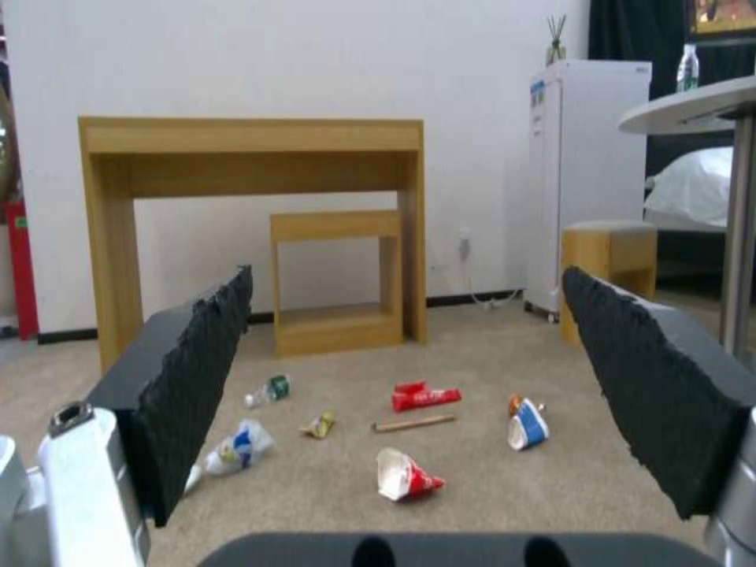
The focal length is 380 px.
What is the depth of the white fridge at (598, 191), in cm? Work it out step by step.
Actual size ≈ 61.3 cm
Edge pixels: (528, 189), (644, 193)
Apparent size = √((644 − 528)² + (193 − 189)²) = 116 px
Distance from the camera = focal length × actual size / apparent size = 380 × 61.3 / 116 = 200.8 cm
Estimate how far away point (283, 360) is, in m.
1.648
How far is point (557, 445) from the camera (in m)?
1.007
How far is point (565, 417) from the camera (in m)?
1.140
